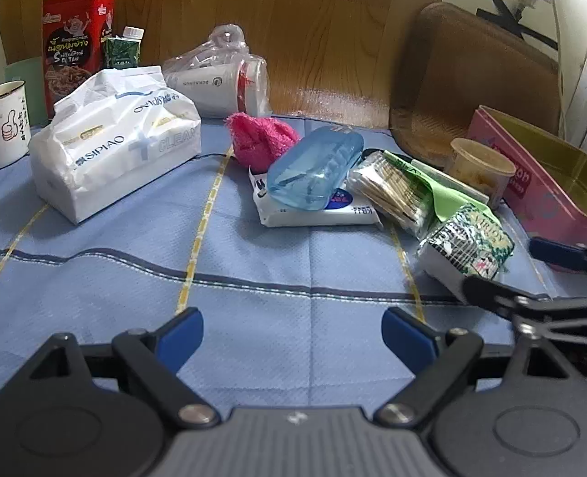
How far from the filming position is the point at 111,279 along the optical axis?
19.0cm

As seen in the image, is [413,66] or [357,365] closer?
[357,365]

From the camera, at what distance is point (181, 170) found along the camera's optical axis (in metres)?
0.308

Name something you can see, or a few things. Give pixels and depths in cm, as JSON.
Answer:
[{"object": "red box", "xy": [77, 44], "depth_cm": 31.2}, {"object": "large white tissue bag", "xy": [116, 149], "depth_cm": 23.7}, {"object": "pink cloth", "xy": [259, 139], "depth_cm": 30.1}, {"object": "brown tray", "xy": [471, 76], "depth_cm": 46.9}, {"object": "plastic bag", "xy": [220, 80], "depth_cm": 40.0}, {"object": "blue case", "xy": [314, 169], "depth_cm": 25.7}]

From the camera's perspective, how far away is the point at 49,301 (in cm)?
17.2

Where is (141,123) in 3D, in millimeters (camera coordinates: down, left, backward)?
(-99, 132, -261)

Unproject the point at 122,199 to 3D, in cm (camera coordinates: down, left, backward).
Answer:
(-3.3, 14.7, -26.4)

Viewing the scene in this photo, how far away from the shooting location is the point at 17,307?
6.43 inches

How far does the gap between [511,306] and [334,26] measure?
0.474m

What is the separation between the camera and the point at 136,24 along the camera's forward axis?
41.1cm

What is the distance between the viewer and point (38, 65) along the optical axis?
0.350m

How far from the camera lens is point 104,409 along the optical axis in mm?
55

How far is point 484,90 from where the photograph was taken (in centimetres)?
47.9

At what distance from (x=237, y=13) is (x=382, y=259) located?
1.378ft

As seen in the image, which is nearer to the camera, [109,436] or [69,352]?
[109,436]

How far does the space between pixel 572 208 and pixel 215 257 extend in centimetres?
33.4

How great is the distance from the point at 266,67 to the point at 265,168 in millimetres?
269

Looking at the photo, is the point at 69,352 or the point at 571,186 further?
the point at 571,186
